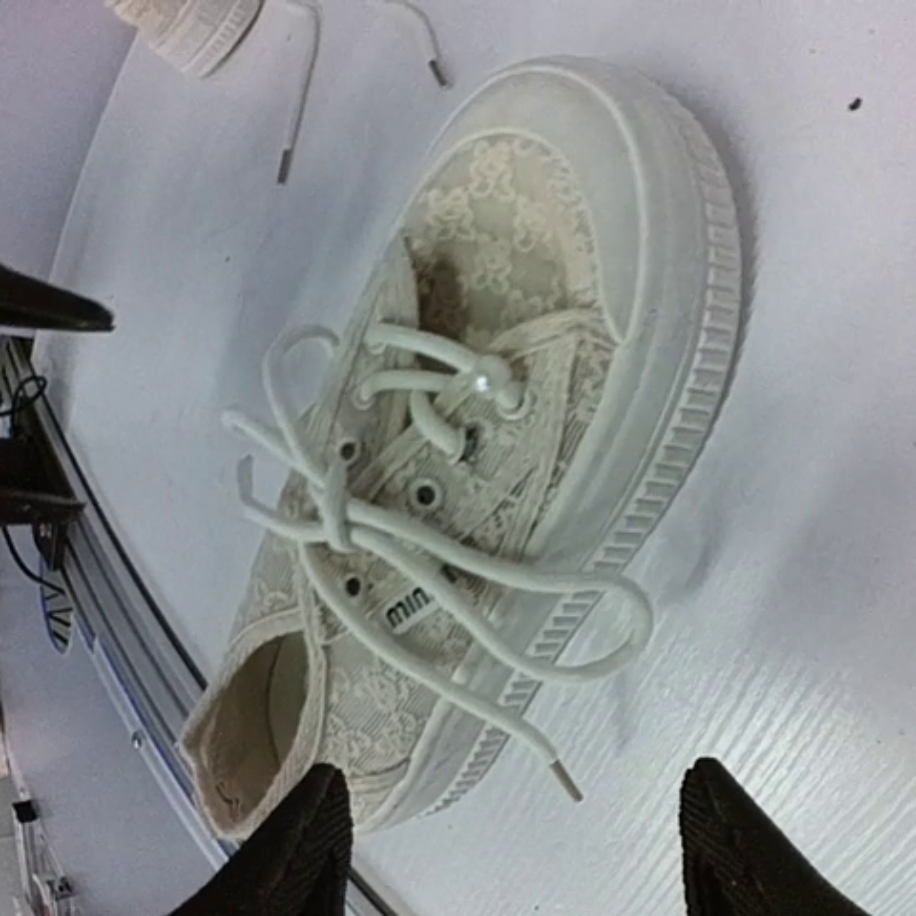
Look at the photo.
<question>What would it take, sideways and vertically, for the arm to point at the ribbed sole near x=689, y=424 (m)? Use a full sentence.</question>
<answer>The alignment correction needed for the ribbed sole near x=689, y=424 in the gripper frame is 0.040 m to the right and 0.026 m up.</answer>
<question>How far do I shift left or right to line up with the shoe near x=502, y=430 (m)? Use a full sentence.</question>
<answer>The side-to-side move that centers the gripper on the shoe near x=502, y=430 is 0.005 m to the left.</answer>
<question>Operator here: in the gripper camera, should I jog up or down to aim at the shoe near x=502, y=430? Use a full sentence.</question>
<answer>To point right at the shoe near x=502, y=430, the image-frame shift for the gripper is up.</answer>
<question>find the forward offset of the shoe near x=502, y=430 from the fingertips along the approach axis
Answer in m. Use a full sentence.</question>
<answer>Projected onto the approach axis, the distance from the fingertips to the shoe near x=502, y=430 comes to 0.074 m.</answer>
